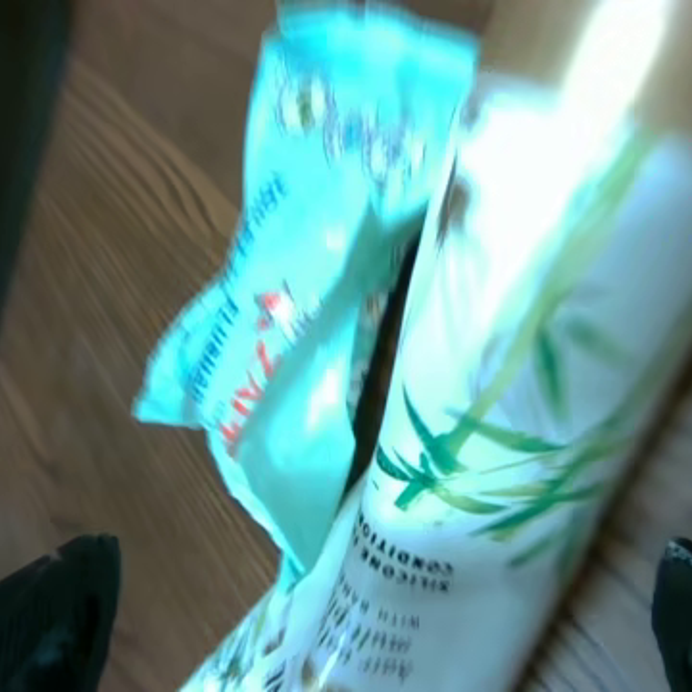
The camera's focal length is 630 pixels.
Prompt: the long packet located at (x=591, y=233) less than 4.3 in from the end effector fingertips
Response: Yes

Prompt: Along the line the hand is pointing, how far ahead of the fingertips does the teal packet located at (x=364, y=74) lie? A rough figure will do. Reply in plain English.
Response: Projected onto the approach axis, the distance from the fingertips to the teal packet located at (x=364, y=74) comes to 3 in.

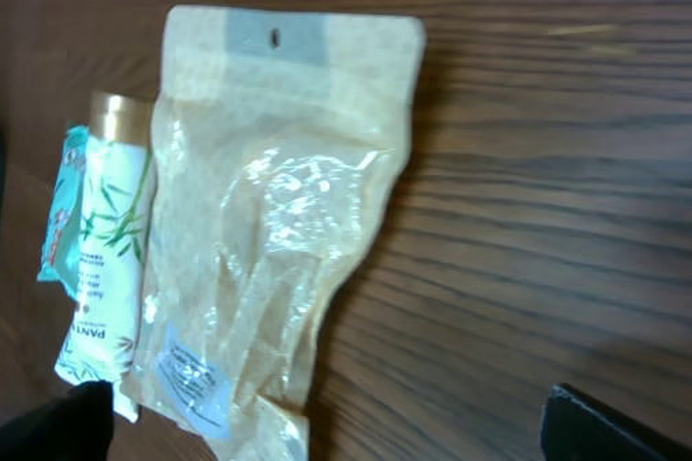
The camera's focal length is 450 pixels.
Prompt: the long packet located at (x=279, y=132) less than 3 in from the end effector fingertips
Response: No

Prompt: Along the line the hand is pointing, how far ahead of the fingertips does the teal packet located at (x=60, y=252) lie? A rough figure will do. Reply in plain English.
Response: Projected onto the approach axis, the distance from the fingertips to the teal packet located at (x=60, y=252) comes to 7 in.

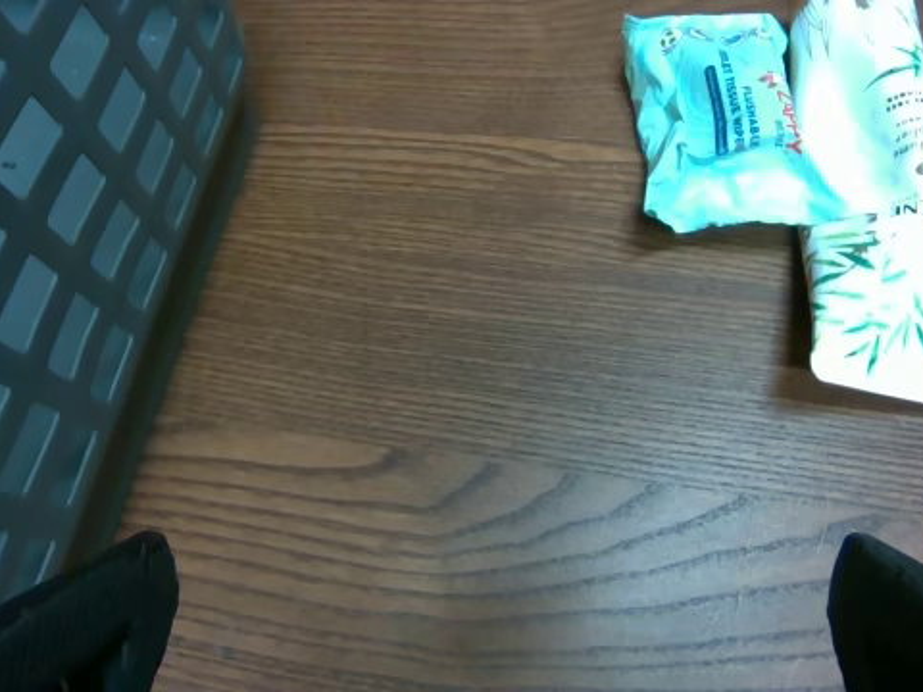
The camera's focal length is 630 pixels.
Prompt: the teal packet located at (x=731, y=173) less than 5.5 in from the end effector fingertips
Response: No

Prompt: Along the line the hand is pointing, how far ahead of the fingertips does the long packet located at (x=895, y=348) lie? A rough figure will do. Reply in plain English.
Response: Projected onto the approach axis, the distance from the fingertips to the long packet located at (x=895, y=348) comes to 5 in.

